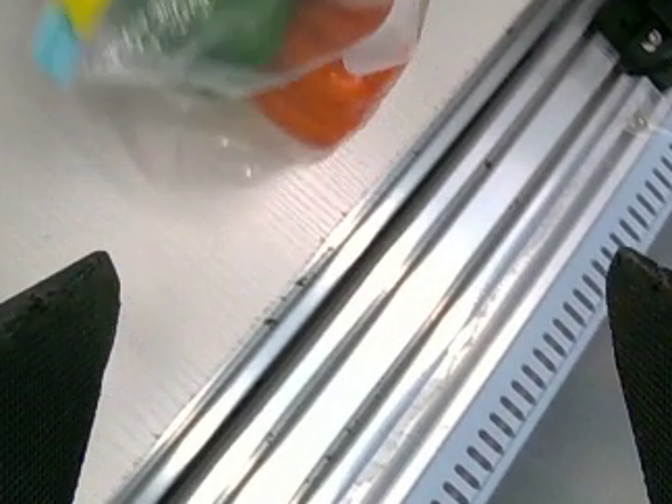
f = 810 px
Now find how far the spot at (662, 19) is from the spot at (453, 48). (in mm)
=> 148
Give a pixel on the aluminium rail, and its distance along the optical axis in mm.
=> (488, 247), 455 millimeters
